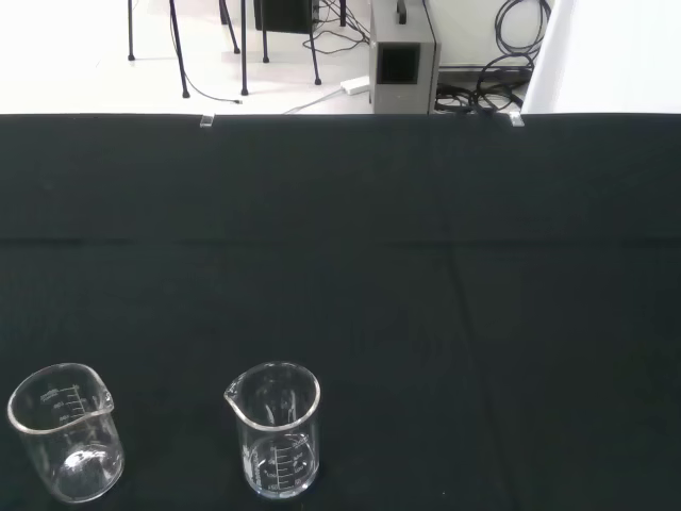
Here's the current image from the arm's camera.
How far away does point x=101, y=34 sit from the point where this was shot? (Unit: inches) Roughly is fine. Looks like 117 in.
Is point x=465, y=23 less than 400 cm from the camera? Yes.
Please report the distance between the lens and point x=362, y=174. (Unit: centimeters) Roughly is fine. Close to 92 cm.
